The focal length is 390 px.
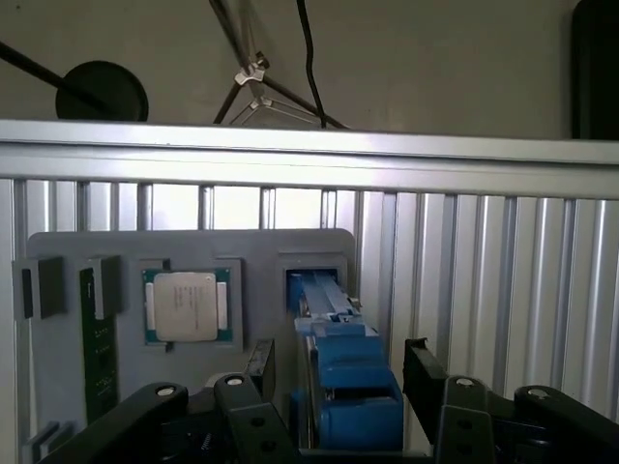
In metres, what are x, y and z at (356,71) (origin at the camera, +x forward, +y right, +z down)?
(1.050, 0.130, -0.458)

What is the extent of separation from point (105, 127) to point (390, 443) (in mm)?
246

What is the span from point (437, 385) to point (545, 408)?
2.9 centimetres

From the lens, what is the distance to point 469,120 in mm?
1054

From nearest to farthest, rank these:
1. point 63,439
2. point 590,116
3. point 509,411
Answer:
point 509,411 < point 63,439 < point 590,116

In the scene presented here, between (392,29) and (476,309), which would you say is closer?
(476,309)

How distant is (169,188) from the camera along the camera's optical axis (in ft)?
0.819

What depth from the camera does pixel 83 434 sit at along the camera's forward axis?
0.280 feet

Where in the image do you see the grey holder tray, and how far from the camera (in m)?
(256, 250), 0.243 m

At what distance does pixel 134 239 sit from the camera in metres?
0.241

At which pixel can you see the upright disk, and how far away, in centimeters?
[345,386], 10.9 centimeters

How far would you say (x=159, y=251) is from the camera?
0.241 metres

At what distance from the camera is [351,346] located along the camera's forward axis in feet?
0.398

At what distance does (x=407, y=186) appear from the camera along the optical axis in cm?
25.4

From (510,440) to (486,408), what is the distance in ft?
0.053

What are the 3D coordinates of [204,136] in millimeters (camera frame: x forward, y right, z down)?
(249, -68, -65)

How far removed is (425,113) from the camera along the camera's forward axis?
1053mm

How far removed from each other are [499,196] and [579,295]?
88 mm

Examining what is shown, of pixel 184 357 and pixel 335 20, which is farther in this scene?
pixel 335 20
